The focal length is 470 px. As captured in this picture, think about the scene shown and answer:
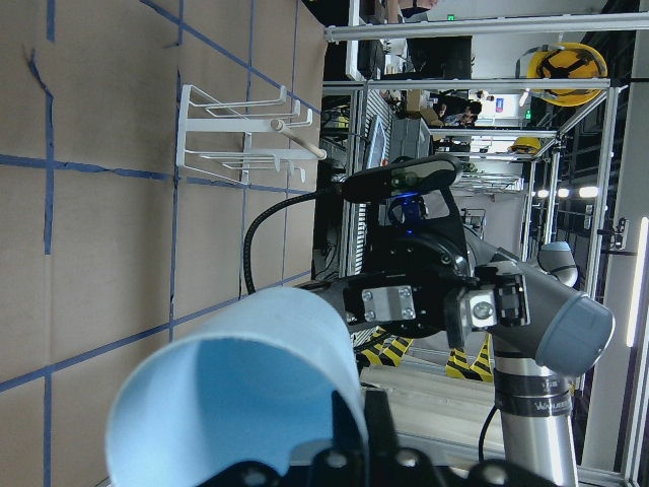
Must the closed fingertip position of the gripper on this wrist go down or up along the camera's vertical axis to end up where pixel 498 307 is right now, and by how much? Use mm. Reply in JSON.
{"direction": "up", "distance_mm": 26}

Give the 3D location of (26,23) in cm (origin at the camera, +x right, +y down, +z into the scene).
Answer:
(-31.3, -22.7, 48.3)

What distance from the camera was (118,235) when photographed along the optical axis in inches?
25.18

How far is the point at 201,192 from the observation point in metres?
0.823

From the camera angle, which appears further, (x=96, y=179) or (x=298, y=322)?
(x=96, y=179)

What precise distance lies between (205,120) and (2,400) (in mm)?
462

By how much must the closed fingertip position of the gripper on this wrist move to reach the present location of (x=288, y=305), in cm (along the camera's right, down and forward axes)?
(-2.6, -3.6, 0.7)

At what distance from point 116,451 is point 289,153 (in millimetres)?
694

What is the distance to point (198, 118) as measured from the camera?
794mm

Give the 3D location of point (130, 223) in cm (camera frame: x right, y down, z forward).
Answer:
(-27.9, -2.7, 66.0)

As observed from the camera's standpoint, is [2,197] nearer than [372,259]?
No

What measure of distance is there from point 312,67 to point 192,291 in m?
0.759

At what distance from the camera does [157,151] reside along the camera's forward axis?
2.301 ft

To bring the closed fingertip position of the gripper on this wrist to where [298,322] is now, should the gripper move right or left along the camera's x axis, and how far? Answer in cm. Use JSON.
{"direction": "left", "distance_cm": 2.2}

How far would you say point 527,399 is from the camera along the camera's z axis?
1.436 ft

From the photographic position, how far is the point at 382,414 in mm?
138

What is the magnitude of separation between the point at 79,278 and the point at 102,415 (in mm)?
201

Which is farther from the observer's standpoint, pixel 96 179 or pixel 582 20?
pixel 582 20

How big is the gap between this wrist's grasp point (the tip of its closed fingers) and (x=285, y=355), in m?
0.056

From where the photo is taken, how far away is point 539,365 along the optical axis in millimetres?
422

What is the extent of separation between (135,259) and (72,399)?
19.9cm

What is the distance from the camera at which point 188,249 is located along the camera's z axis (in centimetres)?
80.1

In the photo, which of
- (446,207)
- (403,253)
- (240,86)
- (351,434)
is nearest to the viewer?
(351,434)

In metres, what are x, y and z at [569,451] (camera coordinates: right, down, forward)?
(0.228, 0.198, 0.443)

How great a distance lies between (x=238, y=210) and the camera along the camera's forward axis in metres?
0.961

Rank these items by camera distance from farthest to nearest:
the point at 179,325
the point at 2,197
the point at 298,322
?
the point at 179,325
the point at 2,197
the point at 298,322

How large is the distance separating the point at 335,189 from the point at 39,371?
1.397 feet
